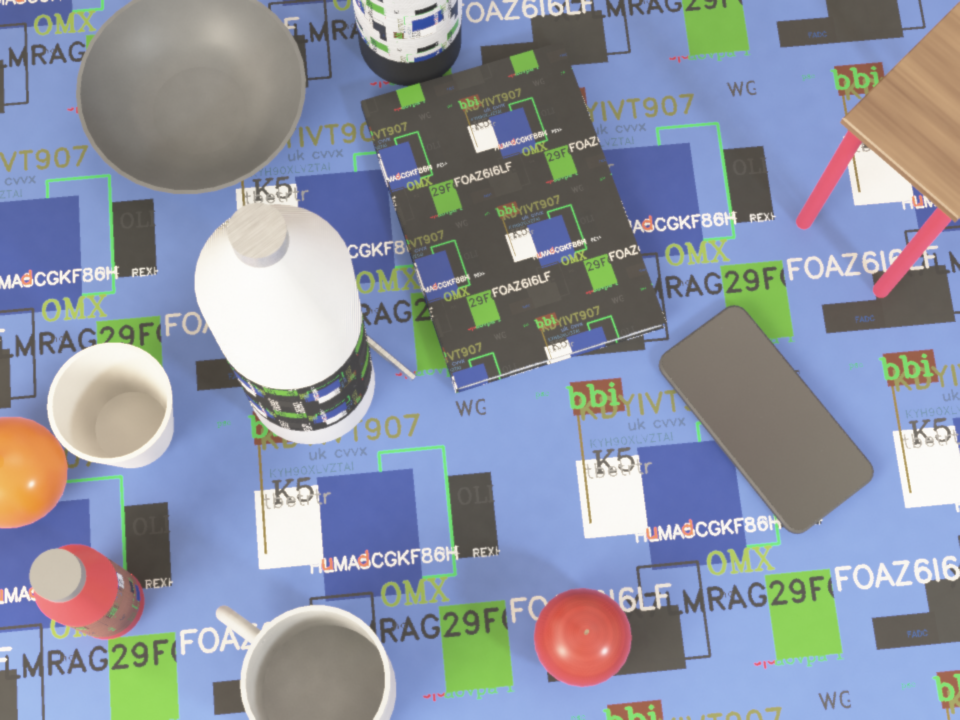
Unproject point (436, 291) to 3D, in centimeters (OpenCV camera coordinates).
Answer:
(-3.0, -4.8, 111.8)

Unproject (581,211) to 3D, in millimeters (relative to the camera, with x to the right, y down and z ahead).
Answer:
(72, -105, 1135)

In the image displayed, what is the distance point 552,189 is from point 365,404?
0.205 metres

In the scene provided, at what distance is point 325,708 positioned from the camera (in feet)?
3.452

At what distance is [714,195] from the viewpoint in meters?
1.154

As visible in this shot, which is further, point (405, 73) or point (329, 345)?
point (405, 73)

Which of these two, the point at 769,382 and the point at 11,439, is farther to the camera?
the point at 769,382

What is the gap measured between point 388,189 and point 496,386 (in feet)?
0.539

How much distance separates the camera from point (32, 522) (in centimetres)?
105.6

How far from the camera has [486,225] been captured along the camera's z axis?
1131 mm

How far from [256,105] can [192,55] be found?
62mm

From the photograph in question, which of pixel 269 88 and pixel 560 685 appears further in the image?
pixel 269 88

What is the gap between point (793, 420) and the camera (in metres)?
1.103

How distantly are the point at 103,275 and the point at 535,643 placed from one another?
0.400 m

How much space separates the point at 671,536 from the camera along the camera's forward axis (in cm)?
108.9

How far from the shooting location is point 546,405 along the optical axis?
3.648 feet

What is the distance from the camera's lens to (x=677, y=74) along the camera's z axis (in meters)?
1.179

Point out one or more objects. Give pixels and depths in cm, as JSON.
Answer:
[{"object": "phone", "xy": [766, 419], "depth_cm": 110.3}, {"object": "bottle", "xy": [86, 591], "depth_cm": 95.2}]
